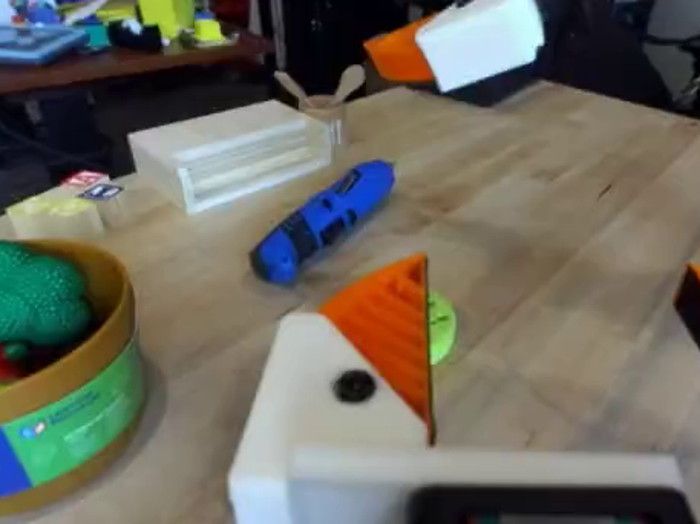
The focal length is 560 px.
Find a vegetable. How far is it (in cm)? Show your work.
Position in the image: (17, 301)
Edges: (9, 342), (38, 255)
Size in pixels = sqrt((38 - 9)^2 + (342 - 255)^2) = 92 px
True size ≈ 5.1 cm
Depth = focal length * true size / size in pixels = 560 * 5.1 / 92 = 31.0 cm
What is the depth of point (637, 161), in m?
0.772
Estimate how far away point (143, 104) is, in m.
3.092
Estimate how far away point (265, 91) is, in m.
3.442
